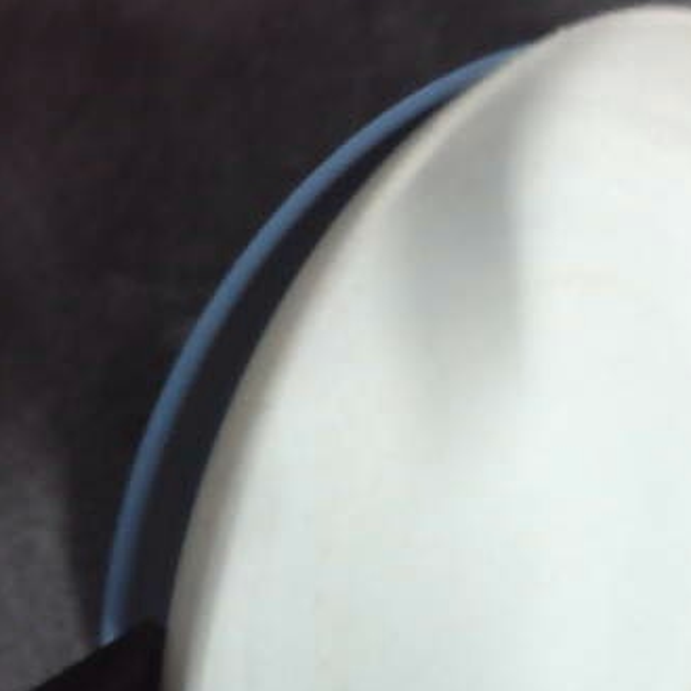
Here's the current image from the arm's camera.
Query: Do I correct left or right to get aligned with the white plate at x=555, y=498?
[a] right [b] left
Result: [a]
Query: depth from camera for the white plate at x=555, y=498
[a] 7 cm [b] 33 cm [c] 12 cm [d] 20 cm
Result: [d]
